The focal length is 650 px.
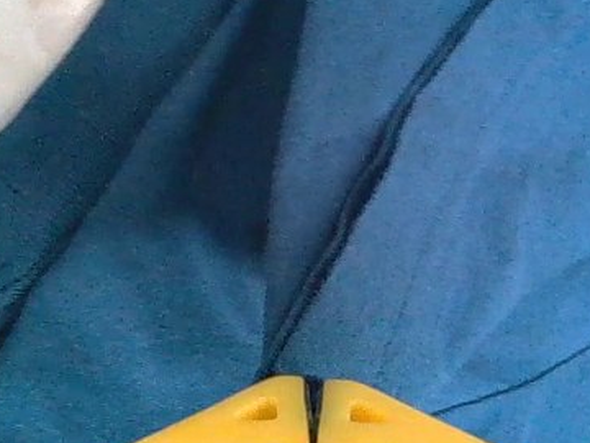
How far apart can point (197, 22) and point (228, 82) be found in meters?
0.014

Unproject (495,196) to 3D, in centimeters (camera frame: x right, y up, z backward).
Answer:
(4.9, 0.6, -15.6)

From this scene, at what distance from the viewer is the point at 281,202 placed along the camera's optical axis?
12.7 centimetres

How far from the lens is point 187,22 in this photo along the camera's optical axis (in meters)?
0.128

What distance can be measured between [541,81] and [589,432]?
0.469 ft

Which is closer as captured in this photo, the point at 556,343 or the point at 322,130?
the point at 322,130

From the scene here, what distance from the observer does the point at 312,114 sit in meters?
0.128

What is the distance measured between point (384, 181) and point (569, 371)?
0.124 metres

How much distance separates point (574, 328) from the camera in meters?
0.207

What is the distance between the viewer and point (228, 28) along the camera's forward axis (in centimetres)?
12.9

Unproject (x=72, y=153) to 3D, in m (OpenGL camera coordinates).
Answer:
(-0.043, 0.013, -0.124)

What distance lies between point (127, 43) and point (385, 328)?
0.078 meters

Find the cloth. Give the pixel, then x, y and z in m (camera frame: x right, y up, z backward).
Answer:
[336, 222], at (0.008, 0.000, -0.131)

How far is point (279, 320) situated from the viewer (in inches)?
4.84

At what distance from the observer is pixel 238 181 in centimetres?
13.5

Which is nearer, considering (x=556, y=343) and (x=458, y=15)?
(x=458, y=15)

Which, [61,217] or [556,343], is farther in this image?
[556,343]

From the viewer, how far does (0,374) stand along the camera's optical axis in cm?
12.5
